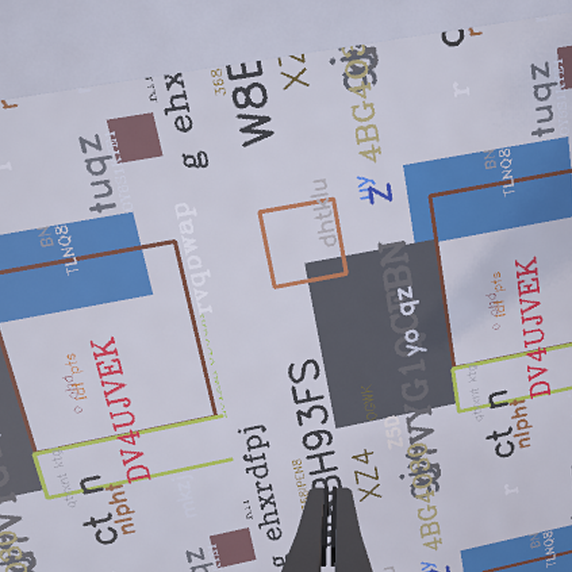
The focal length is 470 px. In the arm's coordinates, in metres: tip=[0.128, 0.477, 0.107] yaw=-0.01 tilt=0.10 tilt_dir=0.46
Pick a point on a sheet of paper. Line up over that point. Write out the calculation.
Sheet of paper: at (359, 317)
Where the gripper would land: (323, 426)
Offset right in the image ≈ 0.011 m
Offset up in the image ≈ 0.032 m
Image right, in the arm's axes = (cos(yaw), sin(yaw)) = (cos(-0.01), sin(-0.01)) = (1.000, -0.010)
Image up, in the arm's axes = (-sin(yaw), cos(yaw)) = (0.010, 1.000)
Move = offset right × image right + offset up × image up = 0.011 × (1.000, -0.010) + 0.032 × (0.010, 1.000) = (0.011, 0.032) m
Goal = tip + move = (0.128, 0.477) + (0.011, 0.032) = (0.139, 0.509) m
Length of the move = √(0.011² + 0.032²) = 0.034 m
Lined up before moving (within 0.02 m)? 0.034 ≥ 0.02, so no
